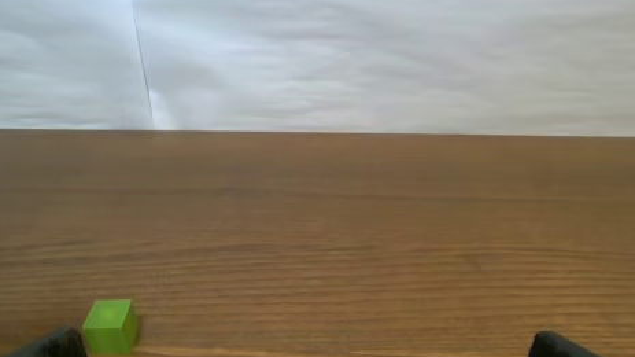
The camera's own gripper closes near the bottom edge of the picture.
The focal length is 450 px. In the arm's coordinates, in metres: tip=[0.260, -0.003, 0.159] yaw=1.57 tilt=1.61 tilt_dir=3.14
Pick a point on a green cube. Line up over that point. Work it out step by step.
Green cube: pixel (111, 326)
Going straight down, the gripper lands: below the image
Offset right in the image ≈ -0.137 m
Offset up in the image ≈ 0.134 m
Image right, in the arm's axes = (cos(yaw), sin(yaw)) = (cos(1.57), sin(1.57)) = (0.001, 1.000)
Image up, in the arm's axes = (-sin(yaw), cos(yaw)) = (-1.000, 0.001)
Move = offset right × image right + offset up × image up = -0.137 × (0.001, 1.000) + 0.134 × (-1.000, 0.001) = (-0.134, -0.137) m
Goal = tip + move = (0.260, -0.003) + (-0.134, -0.137) = (0.126, -0.140) m
Length of the move = √((-0.134)² + (-0.137)²) = 0.192 m
Lined up before the move (within 0.02 m)? 0.192 ≥ 0.02, so no
